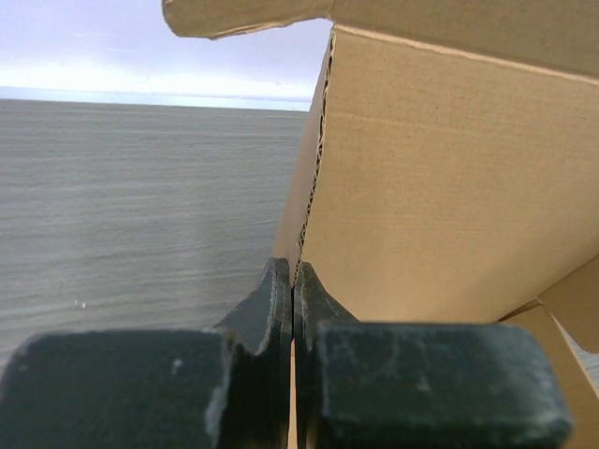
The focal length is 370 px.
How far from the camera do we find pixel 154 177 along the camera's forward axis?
0.36m

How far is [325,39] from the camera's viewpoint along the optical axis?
0.42m

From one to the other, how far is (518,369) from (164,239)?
0.33 meters

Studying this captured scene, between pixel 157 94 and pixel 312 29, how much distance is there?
19.1 centimetres

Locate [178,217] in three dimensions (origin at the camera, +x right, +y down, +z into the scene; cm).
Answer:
(-11.3, -0.8, 34.0)

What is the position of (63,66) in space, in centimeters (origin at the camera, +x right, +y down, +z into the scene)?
(-25.2, -17.0, 38.6)

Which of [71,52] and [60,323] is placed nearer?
[60,323]

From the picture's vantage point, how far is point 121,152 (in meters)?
0.36

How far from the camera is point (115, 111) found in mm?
387

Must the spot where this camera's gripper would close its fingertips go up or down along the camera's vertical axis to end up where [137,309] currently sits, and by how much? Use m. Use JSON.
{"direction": "down", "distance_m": 0.047}

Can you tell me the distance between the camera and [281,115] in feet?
1.46

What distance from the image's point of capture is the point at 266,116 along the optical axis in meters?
0.44

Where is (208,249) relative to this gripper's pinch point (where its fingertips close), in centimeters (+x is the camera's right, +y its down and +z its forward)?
(-7.9, 0.2, 18.1)

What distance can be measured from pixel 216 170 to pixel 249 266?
0.11m

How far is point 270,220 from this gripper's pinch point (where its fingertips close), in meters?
0.22

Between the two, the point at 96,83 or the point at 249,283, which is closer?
the point at 249,283

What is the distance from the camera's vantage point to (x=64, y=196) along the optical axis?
1.060 feet

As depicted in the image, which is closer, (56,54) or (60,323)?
(60,323)

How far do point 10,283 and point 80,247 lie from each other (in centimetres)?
5.3

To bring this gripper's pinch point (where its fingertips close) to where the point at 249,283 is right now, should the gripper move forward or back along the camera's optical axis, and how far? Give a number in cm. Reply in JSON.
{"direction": "forward", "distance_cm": 17.3}

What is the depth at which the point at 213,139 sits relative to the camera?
399 mm

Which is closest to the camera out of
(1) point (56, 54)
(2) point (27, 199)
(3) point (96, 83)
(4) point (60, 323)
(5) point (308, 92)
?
(4) point (60, 323)

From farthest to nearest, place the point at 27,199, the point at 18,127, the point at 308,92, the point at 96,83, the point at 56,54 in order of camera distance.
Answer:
the point at 308,92
the point at 96,83
the point at 56,54
the point at 18,127
the point at 27,199

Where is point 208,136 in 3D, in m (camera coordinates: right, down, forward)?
(-0.101, -0.099, 0.400)

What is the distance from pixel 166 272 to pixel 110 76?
0.806ft

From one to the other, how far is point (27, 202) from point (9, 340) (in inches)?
4.71

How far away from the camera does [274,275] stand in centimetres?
12.4
